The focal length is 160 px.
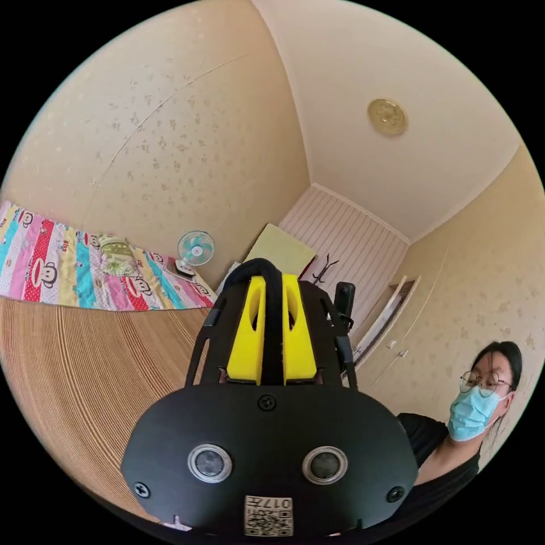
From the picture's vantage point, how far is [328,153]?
6.288ft

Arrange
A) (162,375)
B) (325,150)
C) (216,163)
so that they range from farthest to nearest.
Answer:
1. (325,150)
2. (216,163)
3. (162,375)

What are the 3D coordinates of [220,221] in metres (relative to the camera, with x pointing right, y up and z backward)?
(-0.701, 0.744, -1.945)

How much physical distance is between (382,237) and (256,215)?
2.317m

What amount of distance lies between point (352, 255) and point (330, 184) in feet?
4.646

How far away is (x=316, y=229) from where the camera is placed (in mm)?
2863

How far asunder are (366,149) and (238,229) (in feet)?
6.926

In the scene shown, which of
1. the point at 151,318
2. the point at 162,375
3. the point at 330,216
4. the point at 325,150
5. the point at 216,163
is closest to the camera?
the point at 162,375

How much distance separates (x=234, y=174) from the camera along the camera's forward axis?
1607mm

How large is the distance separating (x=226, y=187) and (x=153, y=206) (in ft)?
2.792

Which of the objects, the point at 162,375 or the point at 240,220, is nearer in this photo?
the point at 162,375

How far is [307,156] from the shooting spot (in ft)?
7.447

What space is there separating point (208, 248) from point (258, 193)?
1.159 metres

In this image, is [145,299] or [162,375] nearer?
[162,375]

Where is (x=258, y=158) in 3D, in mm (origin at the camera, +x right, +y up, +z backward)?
(-206, 1501, -1673)

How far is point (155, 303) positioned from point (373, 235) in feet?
10.719

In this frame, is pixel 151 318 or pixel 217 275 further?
pixel 217 275

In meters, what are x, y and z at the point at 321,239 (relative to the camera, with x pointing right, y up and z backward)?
(0.853, 0.726, -2.820)

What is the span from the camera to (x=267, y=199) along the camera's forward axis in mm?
2342

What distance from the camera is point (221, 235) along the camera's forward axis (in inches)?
82.92

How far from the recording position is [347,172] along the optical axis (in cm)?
206.2

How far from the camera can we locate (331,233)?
2.788m

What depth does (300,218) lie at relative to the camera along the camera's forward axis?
2.964 metres
